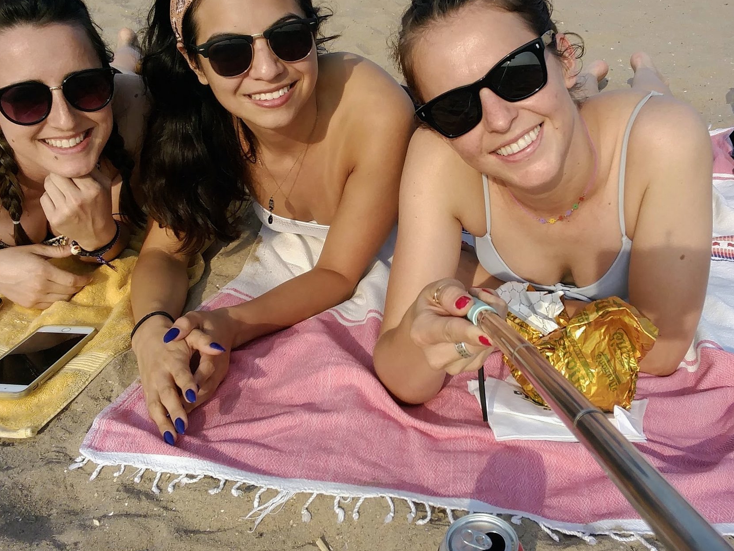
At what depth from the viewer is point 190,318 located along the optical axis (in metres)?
2.56

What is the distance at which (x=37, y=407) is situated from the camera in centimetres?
262

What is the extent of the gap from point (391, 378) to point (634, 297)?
2.91 feet

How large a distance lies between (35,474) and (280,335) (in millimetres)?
1009

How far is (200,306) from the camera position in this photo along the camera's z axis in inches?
126

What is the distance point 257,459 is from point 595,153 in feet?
5.00

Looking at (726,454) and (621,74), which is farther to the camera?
(621,74)

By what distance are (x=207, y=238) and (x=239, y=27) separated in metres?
1.14

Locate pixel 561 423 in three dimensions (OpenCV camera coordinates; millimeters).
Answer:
(639, 483, 2229)

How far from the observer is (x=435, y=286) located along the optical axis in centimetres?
178

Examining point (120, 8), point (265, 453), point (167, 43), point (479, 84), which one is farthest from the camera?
point (120, 8)

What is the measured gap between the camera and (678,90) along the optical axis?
215 inches

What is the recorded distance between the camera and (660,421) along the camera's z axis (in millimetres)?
2340

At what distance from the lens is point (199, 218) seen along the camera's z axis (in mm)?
3061

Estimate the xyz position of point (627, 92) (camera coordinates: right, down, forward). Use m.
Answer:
(0.91, -0.64, 2.32)

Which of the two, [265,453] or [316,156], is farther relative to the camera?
[316,156]

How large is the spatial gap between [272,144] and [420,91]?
1162mm

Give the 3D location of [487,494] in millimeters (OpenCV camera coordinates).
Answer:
(370, 665, 2090)

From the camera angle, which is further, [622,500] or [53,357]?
[53,357]

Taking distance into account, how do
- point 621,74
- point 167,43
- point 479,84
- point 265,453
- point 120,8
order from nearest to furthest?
point 479,84
point 265,453
point 167,43
point 621,74
point 120,8

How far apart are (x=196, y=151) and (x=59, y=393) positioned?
3.65ft

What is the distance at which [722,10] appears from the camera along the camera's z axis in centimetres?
787

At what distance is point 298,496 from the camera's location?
2194 mm
